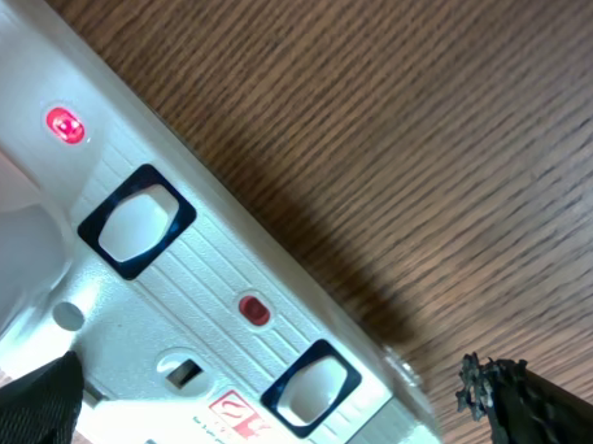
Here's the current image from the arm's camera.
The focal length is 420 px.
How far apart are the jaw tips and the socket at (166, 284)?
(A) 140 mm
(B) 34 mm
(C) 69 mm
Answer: B
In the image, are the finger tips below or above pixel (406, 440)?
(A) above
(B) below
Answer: A
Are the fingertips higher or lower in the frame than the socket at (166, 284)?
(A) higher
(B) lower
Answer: B
